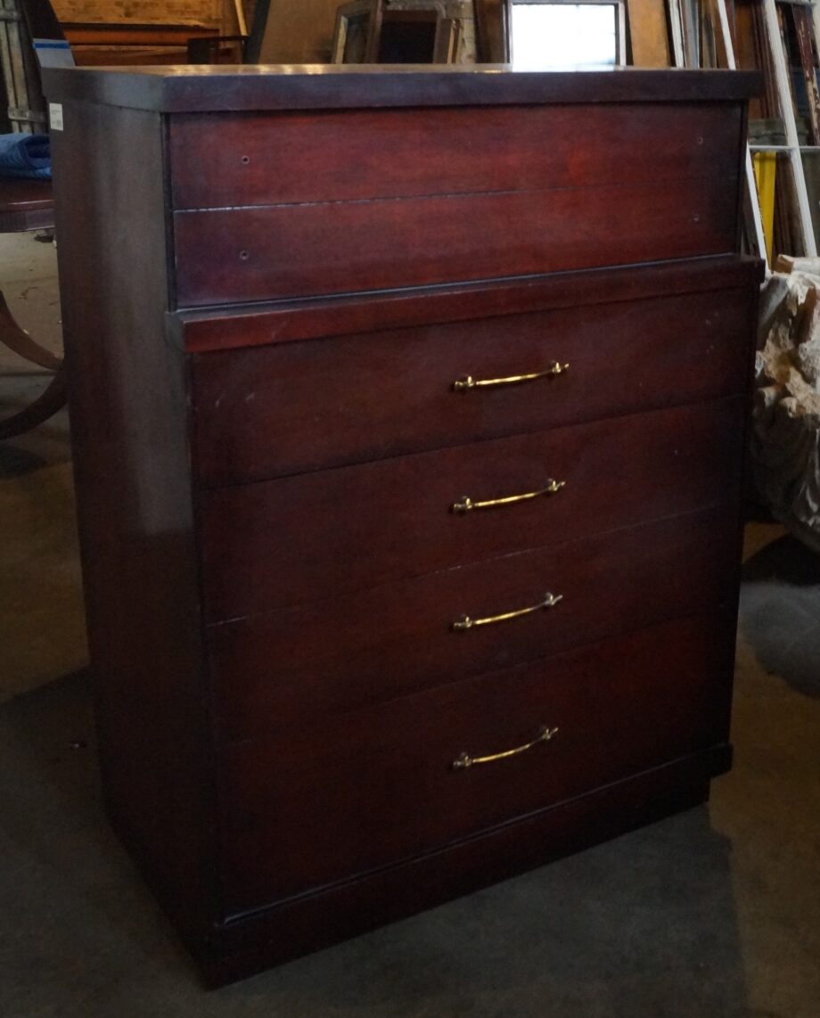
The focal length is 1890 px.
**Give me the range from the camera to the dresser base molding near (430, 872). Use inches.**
It's about 110.4 inches away.

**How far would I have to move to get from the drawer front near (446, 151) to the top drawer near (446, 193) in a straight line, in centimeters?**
About 5.5 centimeters.

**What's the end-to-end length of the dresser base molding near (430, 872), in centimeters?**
Best guess, 85.1 centimeters.

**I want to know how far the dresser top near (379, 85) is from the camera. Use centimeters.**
The camera is 239.0 centimeters from the dresser top near (379, 85).

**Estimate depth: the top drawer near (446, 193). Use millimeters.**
Close to 2498 millimeters.

